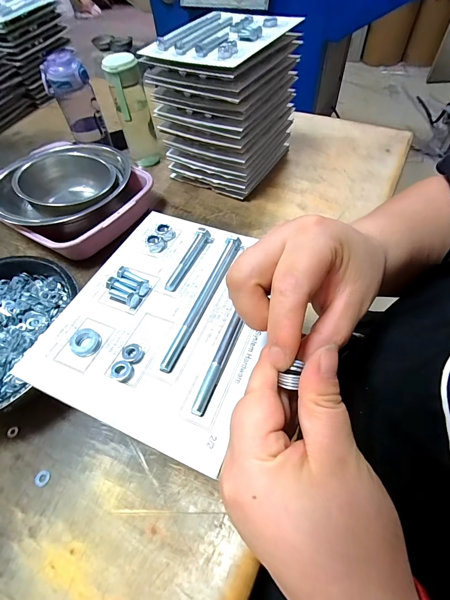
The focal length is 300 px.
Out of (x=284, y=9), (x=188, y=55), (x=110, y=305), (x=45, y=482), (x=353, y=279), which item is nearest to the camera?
(x=353, y=279)

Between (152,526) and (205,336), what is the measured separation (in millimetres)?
227

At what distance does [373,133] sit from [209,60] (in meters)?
0.501

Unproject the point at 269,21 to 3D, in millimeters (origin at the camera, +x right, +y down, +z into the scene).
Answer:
(75, -470, 507)

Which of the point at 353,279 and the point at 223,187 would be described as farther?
the point at 223,187

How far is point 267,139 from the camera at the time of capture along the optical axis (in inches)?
23.53

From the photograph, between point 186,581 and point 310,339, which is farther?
point 186,581

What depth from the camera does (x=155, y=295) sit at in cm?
29.0

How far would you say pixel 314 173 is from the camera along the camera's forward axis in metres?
0.657

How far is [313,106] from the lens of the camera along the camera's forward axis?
79.40 inches

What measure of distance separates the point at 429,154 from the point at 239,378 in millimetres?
2325

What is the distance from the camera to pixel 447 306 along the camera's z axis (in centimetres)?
20.1

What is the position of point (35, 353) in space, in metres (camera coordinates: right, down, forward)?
(-0.161, 0.046, 0.255)

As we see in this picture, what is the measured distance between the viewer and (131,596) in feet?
0.953

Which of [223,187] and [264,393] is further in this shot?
[223,187]

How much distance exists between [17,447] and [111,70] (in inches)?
25.38

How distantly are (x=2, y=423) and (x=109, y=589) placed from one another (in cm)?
24.0

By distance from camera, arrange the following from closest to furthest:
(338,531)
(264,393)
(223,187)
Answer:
1. (338,531)
2. (264,393)
3. (223,187)

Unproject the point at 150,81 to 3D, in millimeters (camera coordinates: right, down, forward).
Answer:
(-129, -381, 522)

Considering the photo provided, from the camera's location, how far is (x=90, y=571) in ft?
0.995

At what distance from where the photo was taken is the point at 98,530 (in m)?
0.321

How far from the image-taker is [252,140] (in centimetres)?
53.8

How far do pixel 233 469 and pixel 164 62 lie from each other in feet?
1.904
